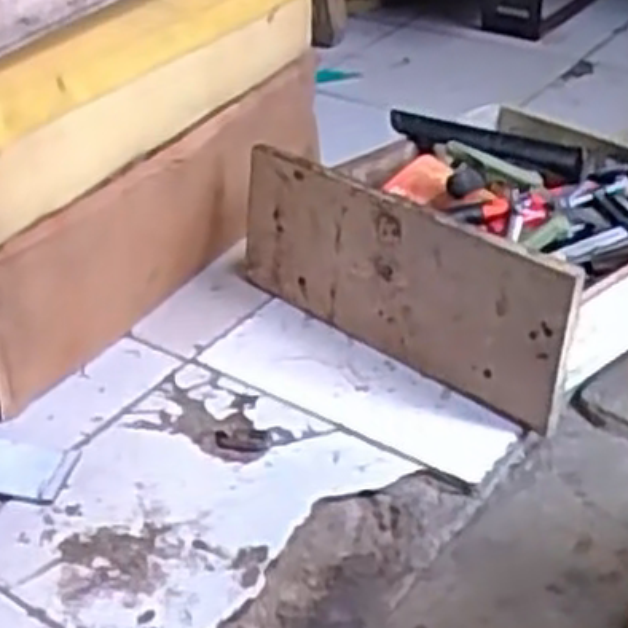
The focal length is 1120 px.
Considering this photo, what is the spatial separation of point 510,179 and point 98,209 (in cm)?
42.3

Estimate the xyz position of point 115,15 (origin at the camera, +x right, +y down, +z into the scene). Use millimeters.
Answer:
(-179, -270, 983)

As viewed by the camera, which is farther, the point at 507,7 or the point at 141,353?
the point at 507,7

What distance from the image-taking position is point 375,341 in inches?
41.53

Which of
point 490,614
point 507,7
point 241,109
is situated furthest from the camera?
point 507,7

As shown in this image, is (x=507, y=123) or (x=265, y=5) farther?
(x=507, y=123)

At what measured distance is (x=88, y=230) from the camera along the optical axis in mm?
987

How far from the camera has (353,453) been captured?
0.950 metres

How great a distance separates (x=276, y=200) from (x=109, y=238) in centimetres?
17.6

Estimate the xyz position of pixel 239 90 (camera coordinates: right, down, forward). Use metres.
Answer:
(-0.075, -0.229, 1.130)

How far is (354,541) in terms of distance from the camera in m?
0.884

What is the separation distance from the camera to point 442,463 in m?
0.943

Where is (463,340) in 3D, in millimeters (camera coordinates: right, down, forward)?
(128, 22, 991)

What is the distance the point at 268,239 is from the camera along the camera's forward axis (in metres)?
1.110

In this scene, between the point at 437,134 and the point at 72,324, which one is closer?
the point at 72,324

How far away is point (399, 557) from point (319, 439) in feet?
0.442

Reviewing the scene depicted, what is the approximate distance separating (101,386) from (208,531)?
0.213 metres

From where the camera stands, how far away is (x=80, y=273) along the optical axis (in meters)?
0.997

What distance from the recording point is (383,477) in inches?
36.62

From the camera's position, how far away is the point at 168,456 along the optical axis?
94.6 centimetres

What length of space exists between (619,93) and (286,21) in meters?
0.617

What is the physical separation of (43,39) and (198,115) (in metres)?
0.218

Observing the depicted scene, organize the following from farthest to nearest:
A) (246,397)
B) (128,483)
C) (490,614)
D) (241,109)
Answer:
(241,109) > (246,397) > (128,483) > (490,614)
